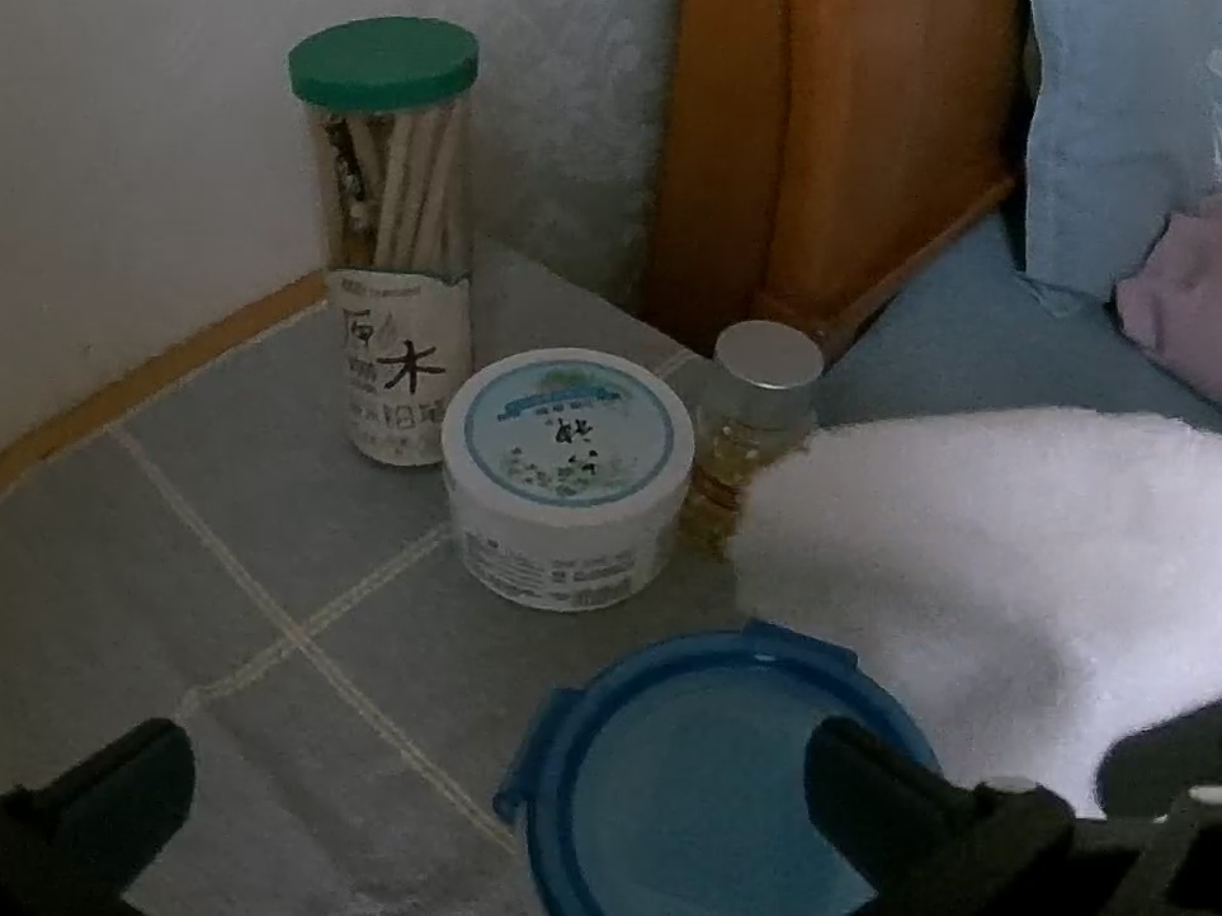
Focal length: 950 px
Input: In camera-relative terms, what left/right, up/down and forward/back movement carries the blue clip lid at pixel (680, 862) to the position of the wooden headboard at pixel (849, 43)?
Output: Right: 15.3 centimetres, up: 29.3 centimetres, forward: 28.8 centimetres
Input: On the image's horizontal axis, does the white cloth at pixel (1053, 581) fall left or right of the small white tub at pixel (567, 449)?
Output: Right
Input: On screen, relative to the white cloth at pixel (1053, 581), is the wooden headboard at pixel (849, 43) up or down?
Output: Up
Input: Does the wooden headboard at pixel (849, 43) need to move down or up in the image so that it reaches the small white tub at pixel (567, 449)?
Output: Down
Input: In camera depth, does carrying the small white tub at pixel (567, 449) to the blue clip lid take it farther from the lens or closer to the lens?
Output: Closer
